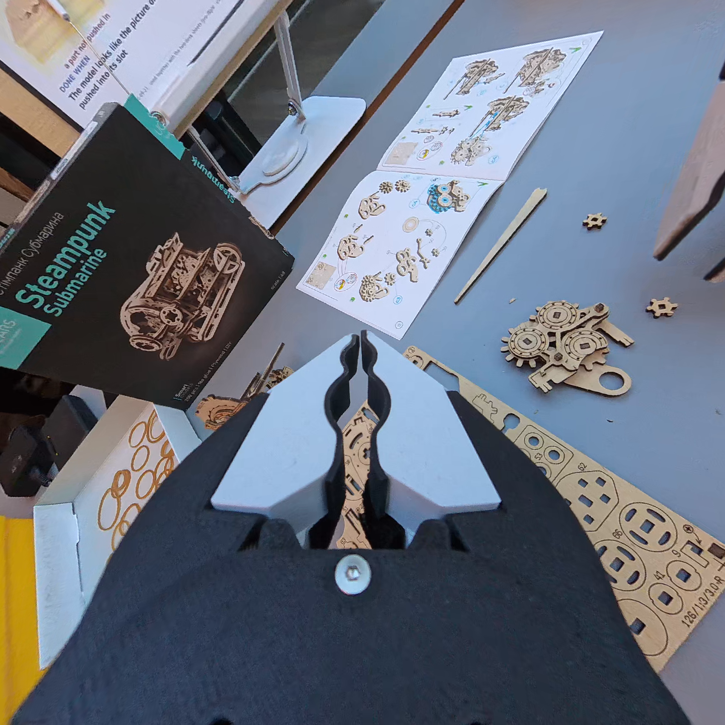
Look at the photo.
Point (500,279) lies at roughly 21.4cm from the camera.
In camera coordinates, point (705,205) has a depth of 12.5cm.
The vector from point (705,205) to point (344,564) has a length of 18.9cm.
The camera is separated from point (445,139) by 28.7cm.
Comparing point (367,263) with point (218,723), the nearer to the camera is point (218,723).
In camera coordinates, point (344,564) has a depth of 5.2cm.
